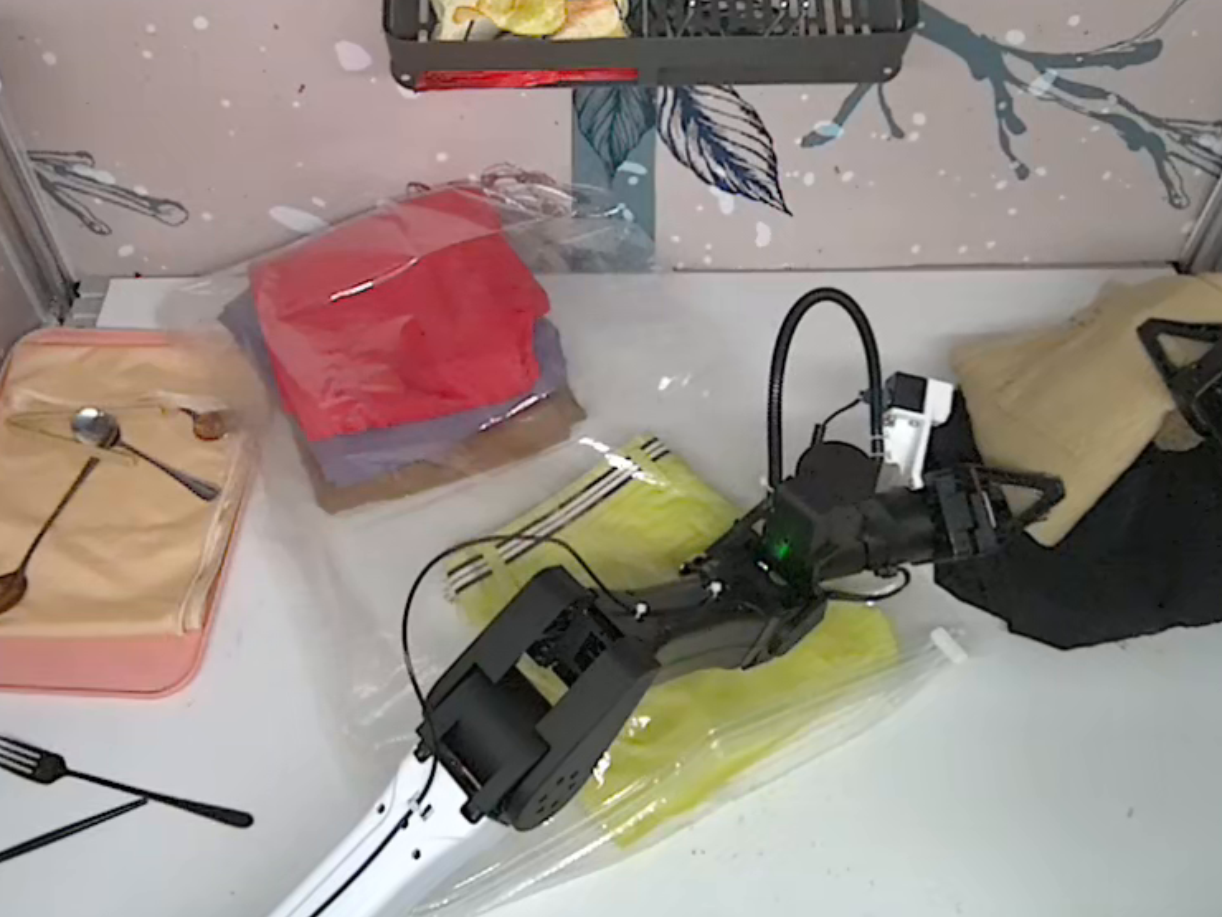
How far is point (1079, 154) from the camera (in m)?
1.201
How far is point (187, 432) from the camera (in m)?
1.110
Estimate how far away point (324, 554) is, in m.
0.987
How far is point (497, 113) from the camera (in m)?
1.156
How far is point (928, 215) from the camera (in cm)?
123.3
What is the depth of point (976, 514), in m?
0.874
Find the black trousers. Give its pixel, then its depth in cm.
(1168, 547), 95.6 cm
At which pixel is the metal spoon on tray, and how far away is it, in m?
(106, 435), 1.095 m
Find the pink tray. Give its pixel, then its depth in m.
(86, 539), 1.033 m
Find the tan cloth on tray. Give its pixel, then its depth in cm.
(109, 476), 107.8 cm
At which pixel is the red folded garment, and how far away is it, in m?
(415, 309), 1.076 m
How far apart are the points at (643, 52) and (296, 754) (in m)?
0.601
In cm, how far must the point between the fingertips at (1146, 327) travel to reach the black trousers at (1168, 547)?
19.0
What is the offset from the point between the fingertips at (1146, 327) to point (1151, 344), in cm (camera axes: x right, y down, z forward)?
-0.7, 1.3, -2.1
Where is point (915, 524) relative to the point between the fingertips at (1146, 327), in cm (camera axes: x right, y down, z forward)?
-17.1, 14.6, 0.2
